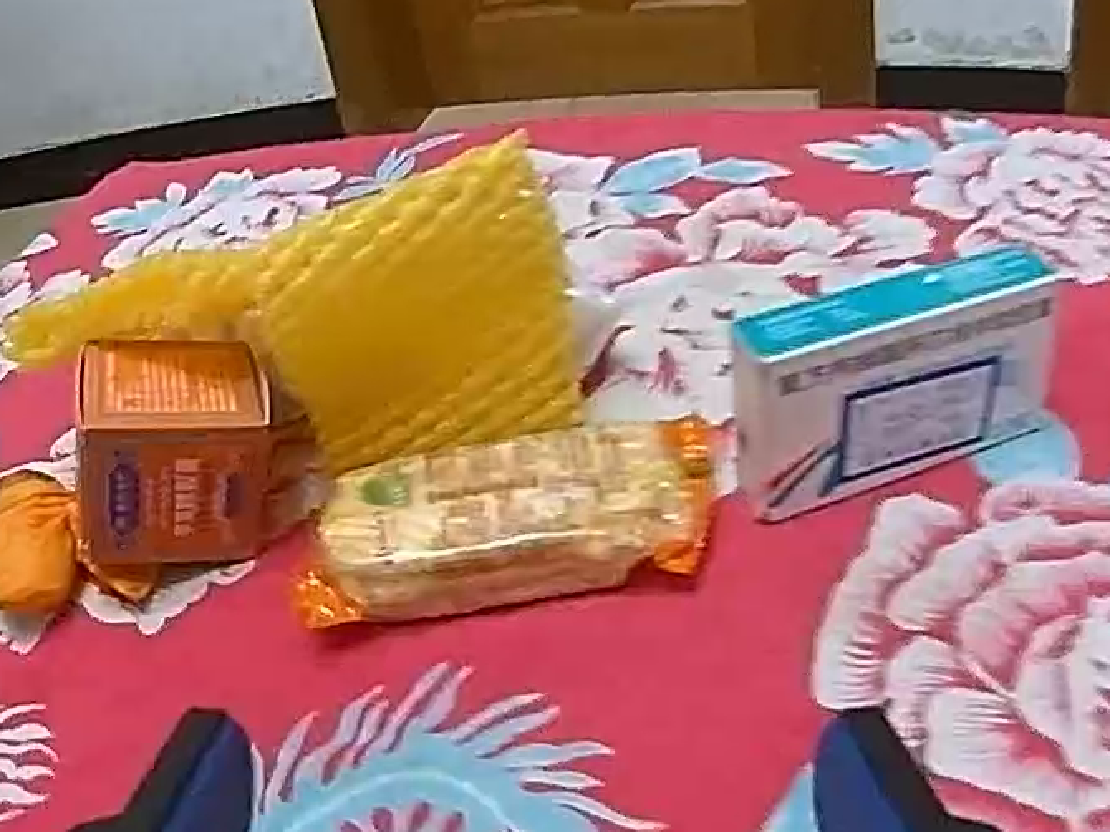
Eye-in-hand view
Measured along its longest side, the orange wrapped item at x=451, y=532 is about four inches.
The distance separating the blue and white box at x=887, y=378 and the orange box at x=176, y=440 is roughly seven inches.
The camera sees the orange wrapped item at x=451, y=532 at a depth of nine inches.
